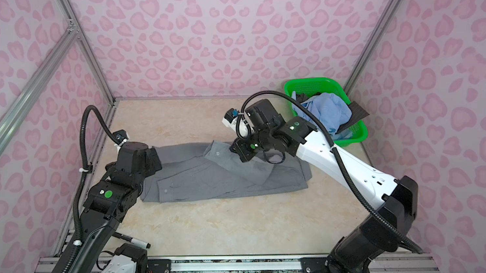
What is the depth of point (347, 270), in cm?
63.2
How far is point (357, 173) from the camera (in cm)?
46.5
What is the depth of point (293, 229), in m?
0.833
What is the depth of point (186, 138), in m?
1.076
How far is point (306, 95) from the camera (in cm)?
110.7
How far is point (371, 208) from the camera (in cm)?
40.6
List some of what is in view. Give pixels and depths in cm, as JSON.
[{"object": "black shirt in basket", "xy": [358, 113], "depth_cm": 100.9}]
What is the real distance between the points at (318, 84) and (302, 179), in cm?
50.5
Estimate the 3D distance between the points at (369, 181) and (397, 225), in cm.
8.0
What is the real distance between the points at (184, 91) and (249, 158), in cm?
66.2
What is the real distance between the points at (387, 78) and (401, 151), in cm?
29.0
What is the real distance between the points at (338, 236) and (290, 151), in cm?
47.7
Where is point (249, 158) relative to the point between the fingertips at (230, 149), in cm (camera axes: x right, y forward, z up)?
4.4, -9.9, -1.3
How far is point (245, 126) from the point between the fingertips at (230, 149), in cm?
12.7
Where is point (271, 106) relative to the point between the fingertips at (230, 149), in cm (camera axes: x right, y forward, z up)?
8.9, -17.4, 12.8
